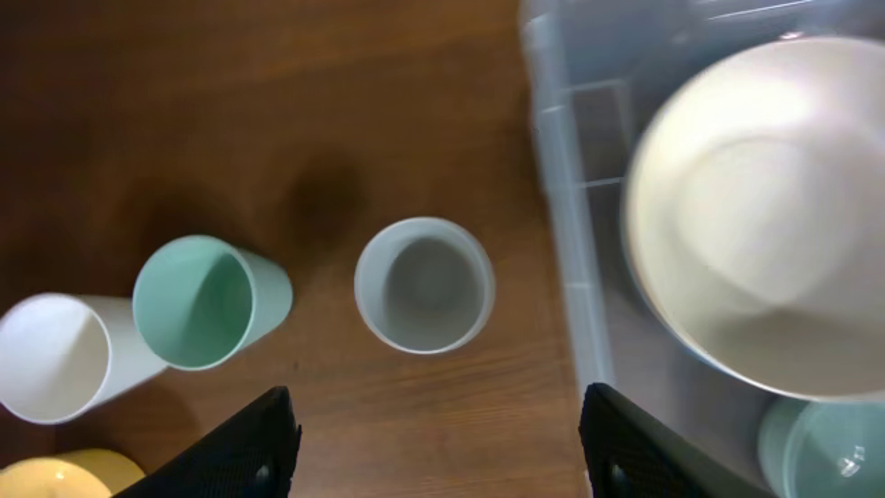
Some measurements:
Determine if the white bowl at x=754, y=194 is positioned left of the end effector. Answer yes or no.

No.

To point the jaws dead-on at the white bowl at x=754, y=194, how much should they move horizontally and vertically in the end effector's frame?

209 millimeters to the right / 26 millimeters down.

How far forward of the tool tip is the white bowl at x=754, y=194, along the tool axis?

~216 millimeters.

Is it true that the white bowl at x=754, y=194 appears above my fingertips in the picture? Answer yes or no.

Yes.

